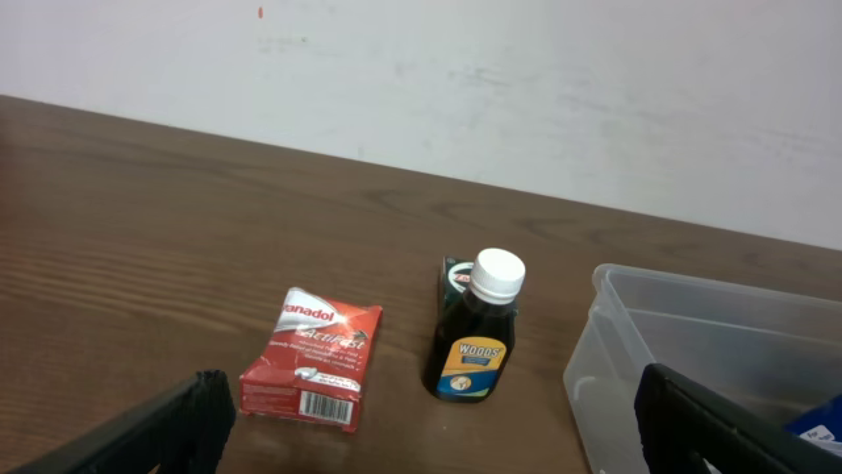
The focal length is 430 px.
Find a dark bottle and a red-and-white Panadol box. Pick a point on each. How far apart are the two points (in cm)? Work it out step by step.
Dark bottle: pixel (475, 329), depth ≈ 25.9 cm
Red-and-white Panadol box: pixel (303, 381), depth ≈ 24.6 cm
Gap in the image plane ≈ 10.4 cm
Depth gap = 25.9 − 24.6 = 1.3 cm
Distance = √(gap in the image plane² + depth gap²) = √(10.4² + 1.3²) = 10.5 cm
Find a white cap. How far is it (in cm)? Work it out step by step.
Position in the image: (497, 271)
Opposite edges: (488, 302), (505, 251)
Apparent size = √((505 − 488)² + (302 − 251)²) = 54 px
Physical size ≈ 3.2 cm
Distance from the camera = focal length × physical size / apparent size = 430 × 3.2 / 54 = 25.5 cm
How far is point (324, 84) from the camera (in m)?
0.544
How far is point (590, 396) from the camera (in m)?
0.285
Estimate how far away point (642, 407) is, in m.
0.093
